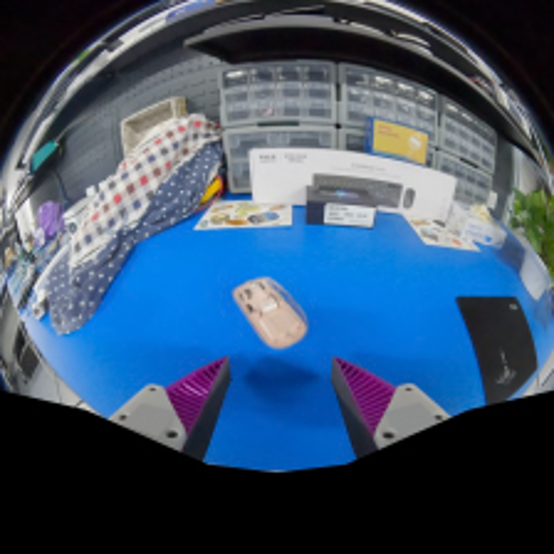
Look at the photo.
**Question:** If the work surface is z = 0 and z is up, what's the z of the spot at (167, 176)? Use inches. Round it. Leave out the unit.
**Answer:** 5

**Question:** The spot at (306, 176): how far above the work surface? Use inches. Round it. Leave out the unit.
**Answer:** 3

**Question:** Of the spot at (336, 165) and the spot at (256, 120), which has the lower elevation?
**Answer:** spot at (336, 165)

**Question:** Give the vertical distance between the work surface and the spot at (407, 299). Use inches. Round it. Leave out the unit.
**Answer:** 0

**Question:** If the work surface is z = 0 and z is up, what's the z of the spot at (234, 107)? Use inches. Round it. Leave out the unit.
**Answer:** 10

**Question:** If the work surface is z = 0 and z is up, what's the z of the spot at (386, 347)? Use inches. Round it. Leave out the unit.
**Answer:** 0

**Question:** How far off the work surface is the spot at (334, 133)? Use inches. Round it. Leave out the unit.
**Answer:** 7

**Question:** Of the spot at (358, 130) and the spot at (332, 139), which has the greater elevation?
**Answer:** spot at (358, 130)

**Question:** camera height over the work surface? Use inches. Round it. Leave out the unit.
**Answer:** 8

